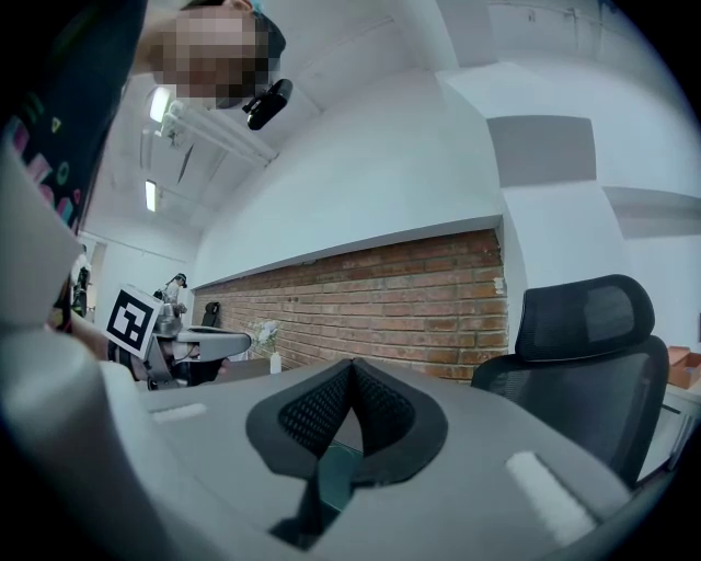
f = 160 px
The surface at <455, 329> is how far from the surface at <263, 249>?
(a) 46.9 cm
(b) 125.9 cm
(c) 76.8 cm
b
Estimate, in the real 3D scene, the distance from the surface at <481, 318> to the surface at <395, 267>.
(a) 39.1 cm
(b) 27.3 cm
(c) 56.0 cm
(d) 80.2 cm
a
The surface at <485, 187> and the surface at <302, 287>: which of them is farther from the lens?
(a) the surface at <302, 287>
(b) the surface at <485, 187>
a
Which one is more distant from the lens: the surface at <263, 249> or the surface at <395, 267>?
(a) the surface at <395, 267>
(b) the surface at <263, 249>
b
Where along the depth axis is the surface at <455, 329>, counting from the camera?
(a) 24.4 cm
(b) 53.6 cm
b
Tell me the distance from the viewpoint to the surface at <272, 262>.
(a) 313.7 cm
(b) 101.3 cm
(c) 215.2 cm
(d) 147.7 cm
b
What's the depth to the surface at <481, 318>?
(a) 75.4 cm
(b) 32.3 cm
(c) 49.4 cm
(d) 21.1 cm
c
